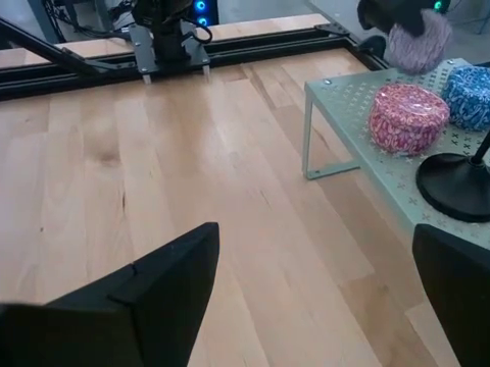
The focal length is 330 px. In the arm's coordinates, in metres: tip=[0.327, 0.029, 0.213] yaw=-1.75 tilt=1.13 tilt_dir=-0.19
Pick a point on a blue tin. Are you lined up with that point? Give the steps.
Blue tin: at (479, 92)
Spot straight below the gripper: below the picture
Error right in the picture ~ 0.159 m
Error up in the picture ~ 0.199 m
Picture right, in the arm's axes = (cos(yaw), sin(yaw)) = (cos(-1.75), sin(-1.75)) = (-0.178, -0.984)
Picture up, in the arm's axes = (-sin(yaw), cos(yaw)) = (0.984, -0.178)
Move = error right * picture right + error up * picture up = 0.159 * (-0.178, -0.984) + 0.199 * (0.984, -0.178) = (0.168, -0.192) m
New position = tip + move = (0.327, 0.029) + (0.168, -0.192) = (0.495, -0.163) m
Distance to move = sqrt(0.168**2 + (-0.192)**2) = 0.255 m
Lined up (within 0.02 m)? 0.255 >= 0.02, so no
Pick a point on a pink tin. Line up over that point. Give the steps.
Pink tin: at (408, 114)
Spot straight below the gripper: below the picture
Error right in the picture ~ 0.084 m
Error up in the picture ~ 0.157 m
Picture right, in the arm's axes = (cos(yaw), sin(yaw)) = (cos(-1.75), sin(-1.75)) = (-0.178, -0.984)
Picture up, in the arm's axes = (-sin(yaw), cos(yaw)) = (0.984, -0.178)
Move = error right * picture right + error up * picture up = 0.084 * (-0.178, -0.984) + 0.157 * (0.984, -0.178) = (0.140, -0.111) m
New position = tip + move = (0.327, 0.029) + (0.140, -0.111) = (0.467, -0.082) m
Distance to move = sqrt(0.140**2 + (-0.111)**2) = 0.179 m
Lined up to begin with (within 0.02 m)? 0.179 >= 0.02, so no
